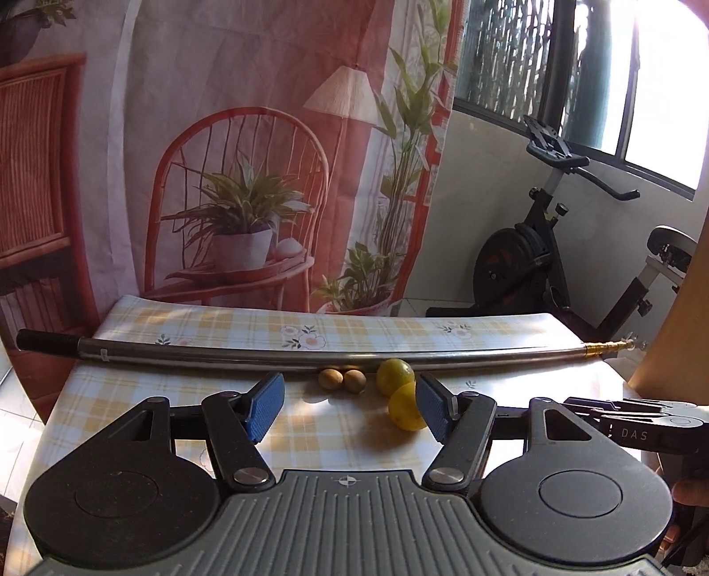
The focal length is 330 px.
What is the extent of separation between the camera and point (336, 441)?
0.326 meters

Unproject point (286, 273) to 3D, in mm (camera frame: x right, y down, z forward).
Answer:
(-145, -62, 770)

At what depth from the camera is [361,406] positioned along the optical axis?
1.233 ft

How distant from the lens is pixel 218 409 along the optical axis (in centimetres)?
9.1

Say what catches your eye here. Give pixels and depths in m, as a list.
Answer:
- table (310, 439): 0.322 m
- metal pole (310, 357): 0.399 m

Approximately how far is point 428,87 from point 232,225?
2.276 ft

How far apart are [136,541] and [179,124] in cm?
56.9

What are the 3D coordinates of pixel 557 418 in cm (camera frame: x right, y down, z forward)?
(5.9, 3.4, 7.6)

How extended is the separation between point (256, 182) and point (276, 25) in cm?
32.2

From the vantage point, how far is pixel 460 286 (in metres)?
1.689

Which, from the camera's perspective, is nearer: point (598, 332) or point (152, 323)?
point (152, 323)

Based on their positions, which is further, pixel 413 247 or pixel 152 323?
pixel 413 247

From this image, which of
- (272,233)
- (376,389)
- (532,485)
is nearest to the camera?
(532,485)

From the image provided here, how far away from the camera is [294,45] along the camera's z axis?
0.492 metres

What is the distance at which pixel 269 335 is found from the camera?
46.6 centimetres

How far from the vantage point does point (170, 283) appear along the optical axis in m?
0.571

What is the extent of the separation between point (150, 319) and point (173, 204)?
0.203 metres

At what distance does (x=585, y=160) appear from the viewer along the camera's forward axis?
29.35 inches
